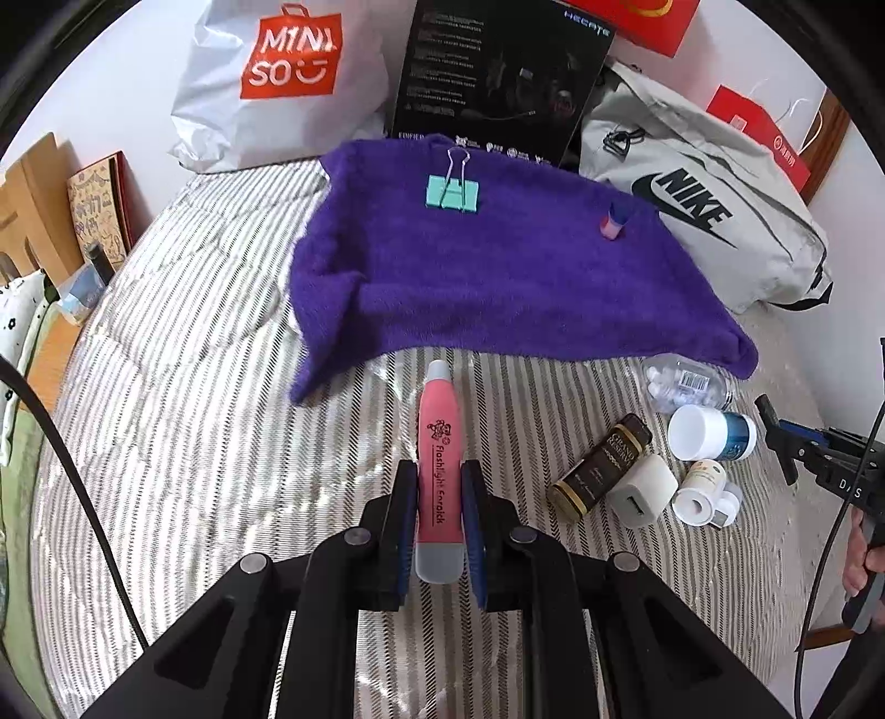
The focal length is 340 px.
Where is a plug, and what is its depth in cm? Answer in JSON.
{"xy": [644, 492], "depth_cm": 13.8}
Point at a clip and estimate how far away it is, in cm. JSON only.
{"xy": [453, 191], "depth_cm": 24.5}
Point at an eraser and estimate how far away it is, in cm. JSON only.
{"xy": [613, 221], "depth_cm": 26.7}
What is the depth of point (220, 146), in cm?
22.2
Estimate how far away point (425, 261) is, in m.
0.215
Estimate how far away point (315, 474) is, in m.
0.141
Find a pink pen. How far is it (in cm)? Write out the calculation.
Location: (438, 442)
Edge pixels: (418, 472), (460, 472)
Apparent span = 460 - 418 = 42 px
Actual span ≈ 1.5 cm
Depth = focal length × actual span / apparent span = 340 × 1.5 / 42 = 12.1 cm
